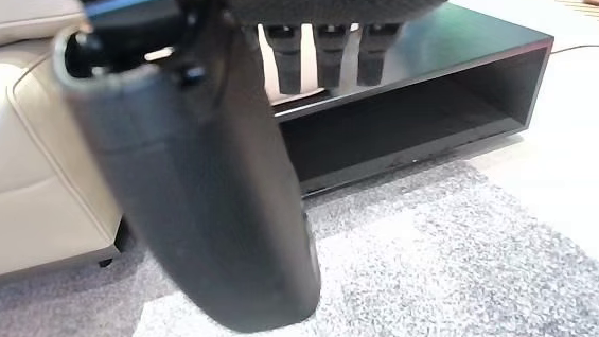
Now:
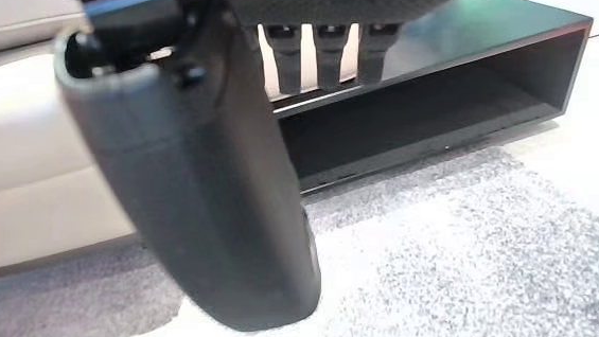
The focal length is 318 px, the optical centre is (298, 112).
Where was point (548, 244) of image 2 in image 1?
[509, 260]
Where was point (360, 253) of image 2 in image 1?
[326, 271]
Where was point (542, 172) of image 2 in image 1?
[505, 186]
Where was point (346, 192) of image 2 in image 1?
[315, 206]
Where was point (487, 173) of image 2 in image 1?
[452, 187]
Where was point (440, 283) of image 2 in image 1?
[403, 302]
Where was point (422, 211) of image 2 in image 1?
[389, 226]
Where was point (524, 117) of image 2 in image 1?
[489, 131]
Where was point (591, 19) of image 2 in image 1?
[551, 37]
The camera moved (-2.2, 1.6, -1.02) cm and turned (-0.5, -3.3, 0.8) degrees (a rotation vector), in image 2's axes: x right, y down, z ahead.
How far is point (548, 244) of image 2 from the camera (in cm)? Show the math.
In image 1: (509, 260)
Lens distortion: small
Corrected for the turn = (509, 260) rotated by (0.5, 3.3, -0.8) degrees = (538, 260)
Parallax in y = 260 - 244 = 16 px
Pixels from centre = 260 - 112 = 148 px
Depth = (focal length × move down - pixels from centre × move ahead) / parallax = (318 × 1.6 - 148 × (-1.02)) / 16 = (508.8 - (-150.96)) / 16 = 659.76 / 16 = 41.2 cm
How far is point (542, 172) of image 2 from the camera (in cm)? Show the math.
In image 1: (505, 186)
Lens distortion: small
Corrected for the turn = (505, 186) rotated by (0.5, 3.3, -0.8) degrees = (533, 183)
Parallax in y = 183 - 172 = 11 px
Pixels from centre = 183 - 112 = 71 px
Depth = (focal length × move down - pixels from centre × move ahead) / parallax = (318 × 1.6 - 71 × (-1.02)) / 11 = (508.8 - (-72.42)) / 11 = 581.22 / 11 = 52.8 cm
